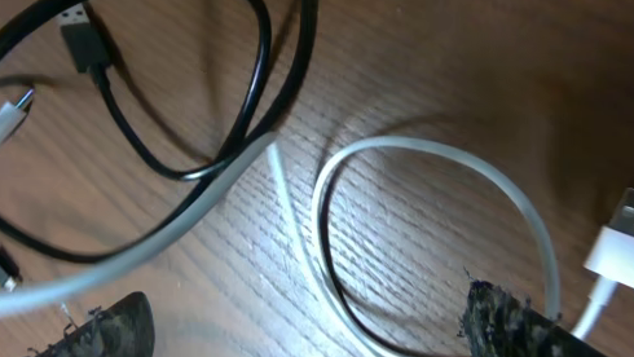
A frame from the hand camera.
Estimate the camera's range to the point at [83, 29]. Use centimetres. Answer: 18.3 cm, roughly.
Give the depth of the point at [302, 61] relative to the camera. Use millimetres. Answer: Close to 150 mm.
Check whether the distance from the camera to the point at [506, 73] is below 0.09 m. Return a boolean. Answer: False
